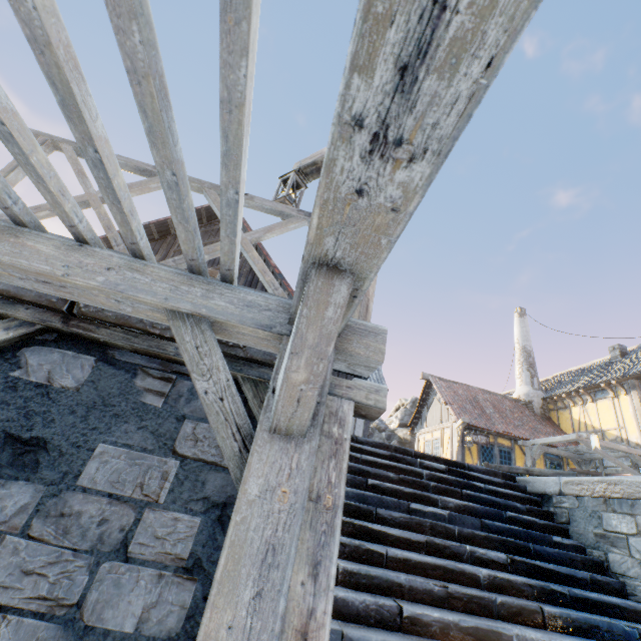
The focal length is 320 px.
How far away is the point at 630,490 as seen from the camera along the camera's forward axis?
171 inches

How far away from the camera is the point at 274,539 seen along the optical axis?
1.15 m

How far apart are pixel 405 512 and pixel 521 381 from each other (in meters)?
17.7

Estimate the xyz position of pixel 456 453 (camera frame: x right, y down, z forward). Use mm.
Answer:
(5928, 5797, 14000)

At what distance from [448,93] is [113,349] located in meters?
2.42

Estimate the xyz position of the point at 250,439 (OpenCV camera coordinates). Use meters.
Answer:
(-0.29, 0.49, 1.33)

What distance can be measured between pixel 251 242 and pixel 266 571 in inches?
90.5

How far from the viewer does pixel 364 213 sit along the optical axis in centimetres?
86

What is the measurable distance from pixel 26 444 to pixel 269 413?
1.55 m

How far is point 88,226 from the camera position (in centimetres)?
148

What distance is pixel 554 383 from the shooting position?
63.4ft

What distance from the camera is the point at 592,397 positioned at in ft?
50.6

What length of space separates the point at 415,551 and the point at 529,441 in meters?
13.8

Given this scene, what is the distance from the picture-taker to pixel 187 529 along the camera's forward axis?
1740 mm

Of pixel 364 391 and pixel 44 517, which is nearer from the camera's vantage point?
pixel 44 517

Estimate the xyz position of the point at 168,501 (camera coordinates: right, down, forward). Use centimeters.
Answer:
(-85, 101, 179)

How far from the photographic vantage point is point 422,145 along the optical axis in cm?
67

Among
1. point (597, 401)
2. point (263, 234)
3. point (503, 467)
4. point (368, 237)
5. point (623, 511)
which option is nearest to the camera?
point (368, 237)

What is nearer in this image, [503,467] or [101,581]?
[101,581]

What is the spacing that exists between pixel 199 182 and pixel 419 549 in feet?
15.5

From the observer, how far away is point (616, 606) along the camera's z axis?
3816mm

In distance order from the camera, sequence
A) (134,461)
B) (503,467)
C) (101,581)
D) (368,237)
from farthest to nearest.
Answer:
(503,467) → (134,461) → (101,581) → (368,237)

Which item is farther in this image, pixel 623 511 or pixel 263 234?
pixel 623 511
